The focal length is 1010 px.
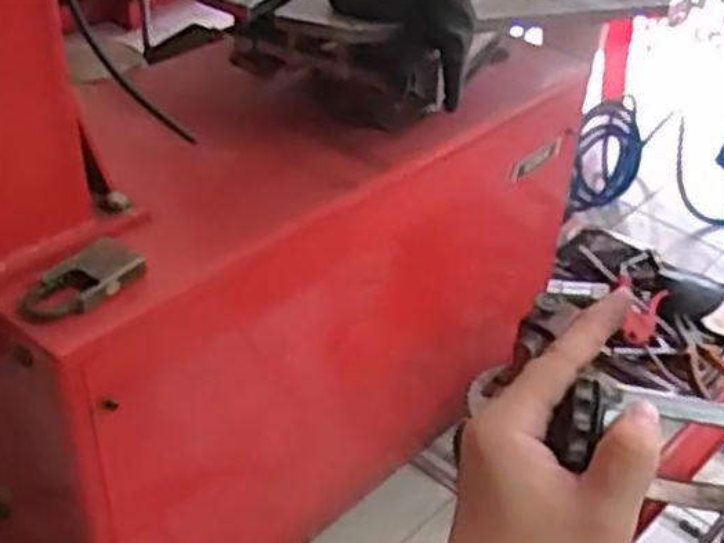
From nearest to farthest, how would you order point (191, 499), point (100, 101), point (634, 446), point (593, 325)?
point (634, 446), point (593, 325), point (100, 101), point (191, 499)

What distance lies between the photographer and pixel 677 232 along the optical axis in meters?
1.996

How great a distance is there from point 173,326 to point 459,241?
56.0 cm

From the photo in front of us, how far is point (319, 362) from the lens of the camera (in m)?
1.451

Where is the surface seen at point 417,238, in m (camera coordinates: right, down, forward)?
(0.078, -0.045, 1.381)

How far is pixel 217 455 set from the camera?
1.421 m

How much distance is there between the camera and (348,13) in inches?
37.49

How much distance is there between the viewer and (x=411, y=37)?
93.3 centimetres

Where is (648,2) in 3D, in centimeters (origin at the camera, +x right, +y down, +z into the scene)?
(28.7, -26.9, 100.2)

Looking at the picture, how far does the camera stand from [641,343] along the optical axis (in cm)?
161.0

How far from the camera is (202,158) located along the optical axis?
118.1 cm

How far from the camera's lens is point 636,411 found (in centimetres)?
40.6

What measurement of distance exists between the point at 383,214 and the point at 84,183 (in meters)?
0.486

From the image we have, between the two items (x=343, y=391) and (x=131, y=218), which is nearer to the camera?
(x=131, y=218)

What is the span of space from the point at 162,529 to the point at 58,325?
0.629m

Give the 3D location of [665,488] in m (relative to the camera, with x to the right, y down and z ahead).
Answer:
(0.136, 0.097, 0.441)

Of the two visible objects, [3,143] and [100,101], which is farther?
[100,101]

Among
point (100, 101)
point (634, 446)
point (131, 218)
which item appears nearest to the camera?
point (634, 446)

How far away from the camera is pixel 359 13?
95.4 cm

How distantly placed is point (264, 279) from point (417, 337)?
49.8 centimetres

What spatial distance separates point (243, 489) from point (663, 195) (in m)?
1.132

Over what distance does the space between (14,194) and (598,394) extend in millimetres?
624

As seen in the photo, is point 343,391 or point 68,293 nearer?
point 68,293
